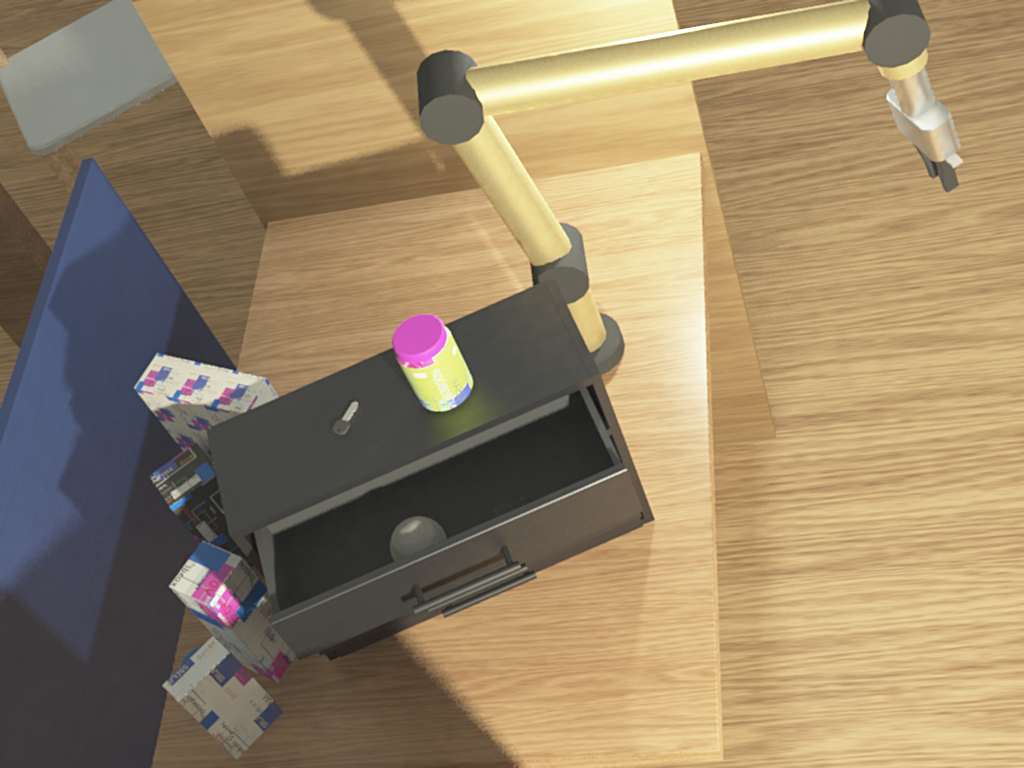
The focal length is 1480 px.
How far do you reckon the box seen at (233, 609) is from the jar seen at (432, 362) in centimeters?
43
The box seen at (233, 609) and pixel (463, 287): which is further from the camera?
pixel (463, 287)
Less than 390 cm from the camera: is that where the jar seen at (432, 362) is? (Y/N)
Y
